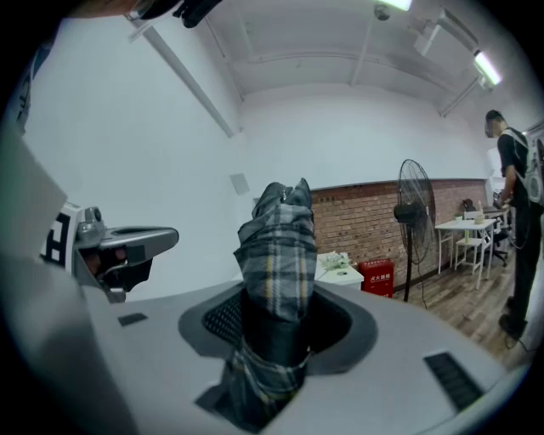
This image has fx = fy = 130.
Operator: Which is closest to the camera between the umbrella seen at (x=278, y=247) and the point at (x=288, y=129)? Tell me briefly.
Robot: It's the umbrella seen at (x=278, y=247).
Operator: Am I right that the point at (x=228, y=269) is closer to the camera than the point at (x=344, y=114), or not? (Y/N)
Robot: Y
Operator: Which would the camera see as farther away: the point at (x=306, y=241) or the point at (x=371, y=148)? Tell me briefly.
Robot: The point at (x=371, y=148) is further away.
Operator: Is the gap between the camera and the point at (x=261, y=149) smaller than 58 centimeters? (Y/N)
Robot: N
